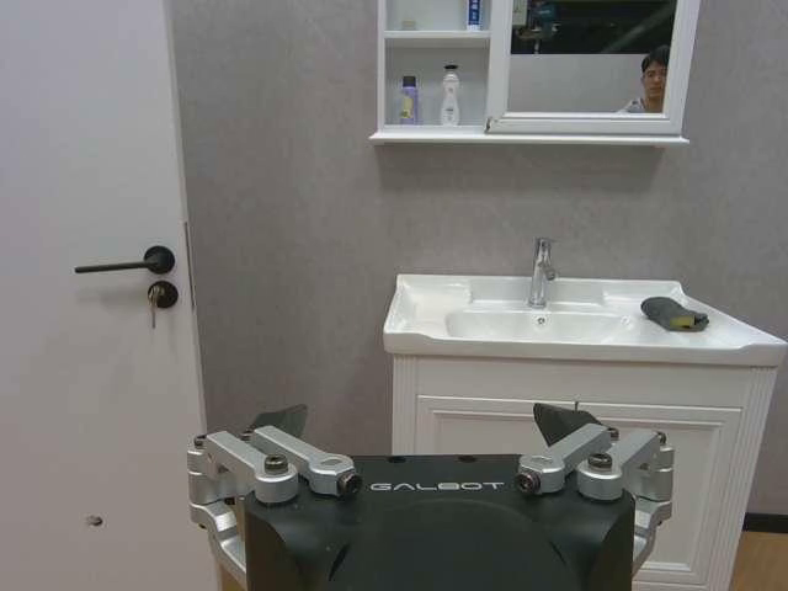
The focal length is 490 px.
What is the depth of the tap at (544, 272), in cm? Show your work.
Physical size ≈ 19.7 cm
Opposite edges: (540, 308), (548, 238)
Apparent size = √((548 - 540)² + (308 - 238)²) = 70 px
Distance from the camera = focal length × physical size / apparent size = 490 × 19.7 / 70 = 137.9 cm
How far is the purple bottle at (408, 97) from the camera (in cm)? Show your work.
Physical size ≈ 11.9 cm
Opposite edges: (408, 75), (408, 123)
Apparent size = 123 - 75 = 48 px
Distance from the camera = focal length × physical size / apparent size = 490 × 11.9 / 48 = 121.5 cm
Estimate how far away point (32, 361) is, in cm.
90.2
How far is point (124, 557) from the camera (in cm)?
102.2
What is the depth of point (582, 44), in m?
1.175
